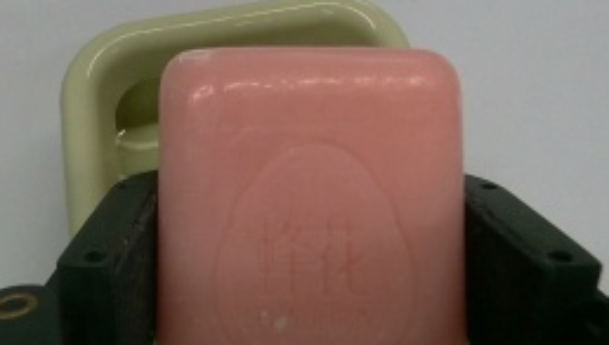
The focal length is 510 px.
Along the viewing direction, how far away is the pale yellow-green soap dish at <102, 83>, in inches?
4.6 inches.
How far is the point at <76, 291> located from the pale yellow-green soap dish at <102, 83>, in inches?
2.7 inches.
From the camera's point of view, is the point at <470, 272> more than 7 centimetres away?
Yes.
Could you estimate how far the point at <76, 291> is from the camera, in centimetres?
6.3 centimetres.
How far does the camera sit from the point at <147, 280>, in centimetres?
7.4 centimetres.
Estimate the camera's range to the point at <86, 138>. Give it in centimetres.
11.0 centimetres.
